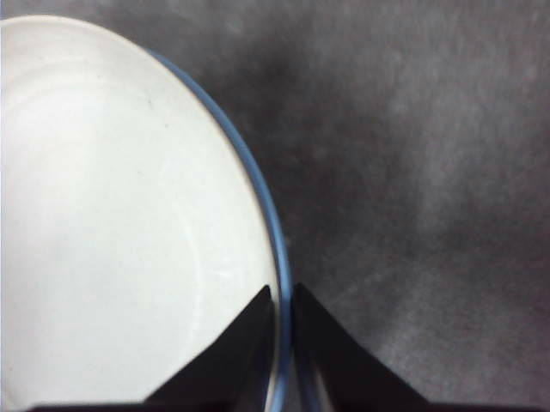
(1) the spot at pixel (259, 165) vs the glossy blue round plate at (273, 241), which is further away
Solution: the spot at pixel (259, 165)
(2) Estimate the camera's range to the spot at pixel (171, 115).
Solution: 6in
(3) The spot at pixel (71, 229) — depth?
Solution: 7in
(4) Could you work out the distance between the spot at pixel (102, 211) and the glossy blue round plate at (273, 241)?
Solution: 3in
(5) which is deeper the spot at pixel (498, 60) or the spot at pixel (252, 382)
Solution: the spot at pixel (498, 60)
